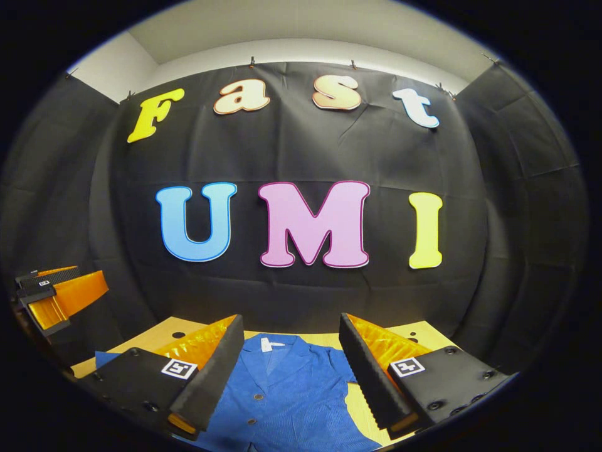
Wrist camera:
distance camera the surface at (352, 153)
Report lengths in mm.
Around 675 mm
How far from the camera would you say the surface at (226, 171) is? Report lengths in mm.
Around 665 mm
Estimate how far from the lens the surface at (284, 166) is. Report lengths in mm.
Around 664 mm
